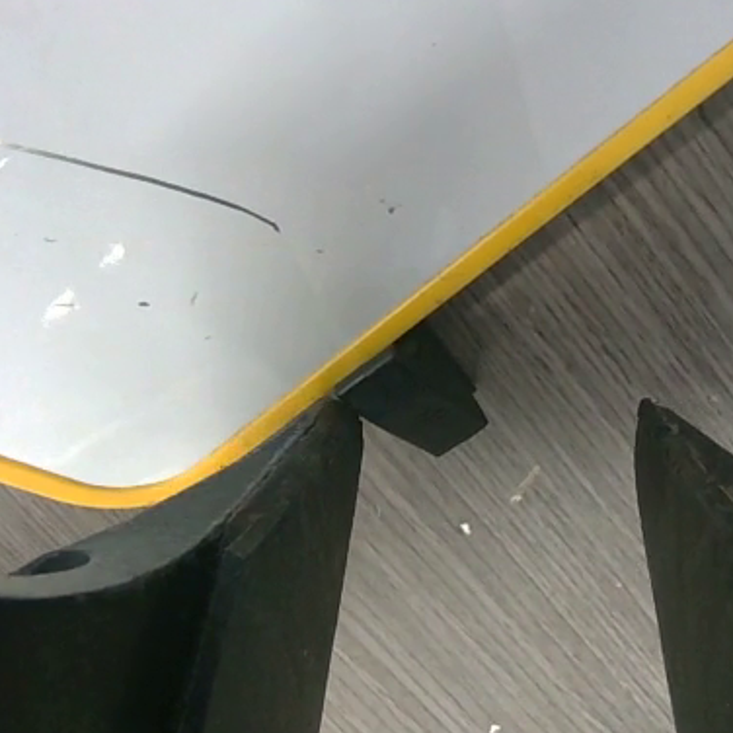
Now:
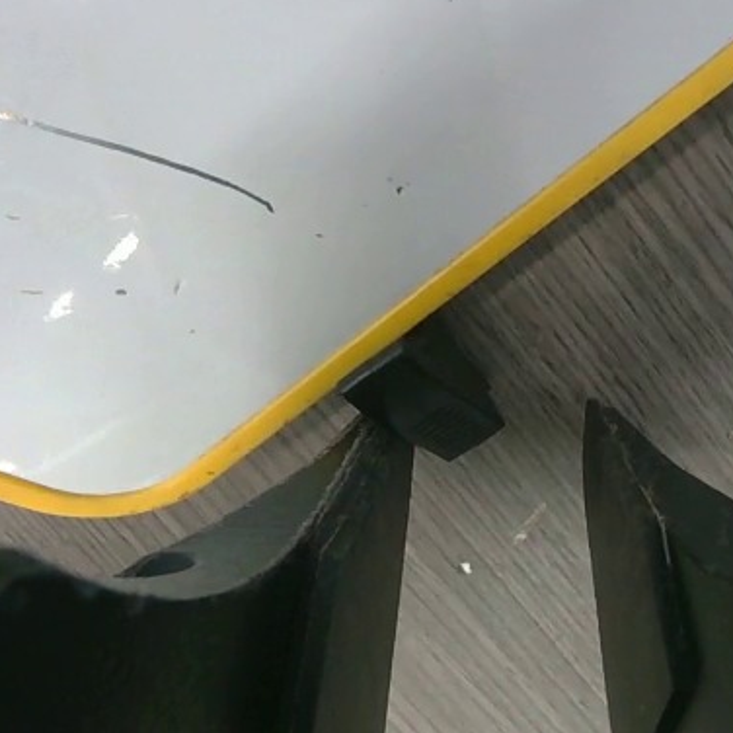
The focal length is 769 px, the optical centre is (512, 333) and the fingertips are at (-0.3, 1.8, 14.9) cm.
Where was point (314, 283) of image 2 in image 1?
[318, 289]
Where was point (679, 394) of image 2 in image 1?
[662, 361]
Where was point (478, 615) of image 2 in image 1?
[477, 573]
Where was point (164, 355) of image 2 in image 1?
[177, 359]
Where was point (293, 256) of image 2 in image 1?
[295, 271]
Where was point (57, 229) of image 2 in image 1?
[75, 249]
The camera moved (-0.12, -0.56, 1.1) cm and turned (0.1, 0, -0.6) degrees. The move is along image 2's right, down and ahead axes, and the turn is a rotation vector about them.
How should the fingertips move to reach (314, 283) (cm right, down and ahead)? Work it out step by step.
In image 1: (318, 289)
Lens distortion: small
Corrected for the turn = (318, 289) rotated by (-0.1, 0, 0.6) degrees = (318, 288)
Shift in y = 288 - 283 = 5 px, too small to triangulate
Depth ≈ 15.1 cm
Right of the camera = (x - centre x) * depth / focal length = (314 - 512) * 15.1 / 769 = -3.9 cm
Down from the camera = (y - centre y) * depth / focal length = (283 - 333) * 15.1 / 769 = -1.0 cm
From the fingertips = (right, down, depth) - fingertips = (-3.9, -1.0, 15.1) - (-0.3, 1.8, 14.9) = (-3.6, -2.8, 0.2) cm
If I closed now, would that point be between the fingertips? no
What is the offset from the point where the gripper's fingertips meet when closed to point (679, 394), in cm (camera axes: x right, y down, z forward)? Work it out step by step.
In image 1: (662, 361)
Lens distortion: small
Corrected for the turn = (662, 361) rotated by (-0.1, 0, 0.6) degrees = (662, 364)
Shift in y = 364 - 394 = -30 px
Pixels from centre = 364 - 333 = 31 px
Depth = (focal length * move down - pixels from centre * move ahead) / shift = (769 * (-0.56) - 31 * 1.1) / (-30) = (-430.64 - 34.1) / (-30) = -464.74 / (-30) = 15.5 cm
Right of the camera = (x - centre x) * depth / focal length = (679 - 512) * 15.5 / 769 = 3.4 cm
Down from the camera = (y - centre y) * depth / focal length = (394 - 333) * 15.5 / 769 = 1.2 cm
From the fingertips = (right, down, depth) - fingertips = (3.4, 1.2, 15.5) - (-0.3, 1.8, 14.9) = (3.7, -0.6, 0.6) cm
If I closed now, would that point be between the fingertips? maybe
